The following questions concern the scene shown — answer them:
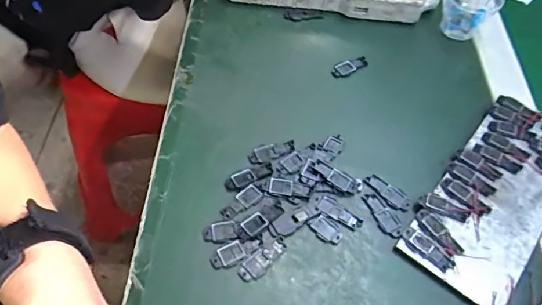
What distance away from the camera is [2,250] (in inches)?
8.60

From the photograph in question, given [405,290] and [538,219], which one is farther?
[538,219]

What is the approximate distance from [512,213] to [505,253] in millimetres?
37

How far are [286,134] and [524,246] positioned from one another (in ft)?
0.658

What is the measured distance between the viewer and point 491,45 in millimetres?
465

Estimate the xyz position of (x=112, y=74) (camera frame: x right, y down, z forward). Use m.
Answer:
(-0.251, -0.124, 0.710)

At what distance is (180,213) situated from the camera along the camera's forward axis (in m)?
0.334

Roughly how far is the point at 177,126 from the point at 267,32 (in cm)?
14.9

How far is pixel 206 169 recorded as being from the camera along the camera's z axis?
0.358 meters

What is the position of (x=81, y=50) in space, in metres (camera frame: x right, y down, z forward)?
(-0.292, -0.157, 0.688)

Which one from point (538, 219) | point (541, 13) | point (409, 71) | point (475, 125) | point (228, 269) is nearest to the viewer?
point (228, 269)

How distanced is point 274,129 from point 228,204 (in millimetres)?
82

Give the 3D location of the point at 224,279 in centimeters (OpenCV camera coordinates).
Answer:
(-3.2, 8.8, 31.0)

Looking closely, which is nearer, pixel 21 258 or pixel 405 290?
pixel 21 258

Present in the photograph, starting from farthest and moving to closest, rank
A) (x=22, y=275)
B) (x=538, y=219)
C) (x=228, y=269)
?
(x=538, y=219), (x=228, y=269), (x=22, y=275)

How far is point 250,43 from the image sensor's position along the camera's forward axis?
1.474 ft

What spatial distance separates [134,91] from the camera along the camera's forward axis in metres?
0.725

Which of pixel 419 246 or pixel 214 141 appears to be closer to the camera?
pixel 419 246

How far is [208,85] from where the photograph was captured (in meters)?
0.411

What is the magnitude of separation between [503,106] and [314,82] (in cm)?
17.2

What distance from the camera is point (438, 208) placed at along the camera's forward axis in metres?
0.342

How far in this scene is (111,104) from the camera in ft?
2.504

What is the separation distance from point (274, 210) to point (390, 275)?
3.78 inches
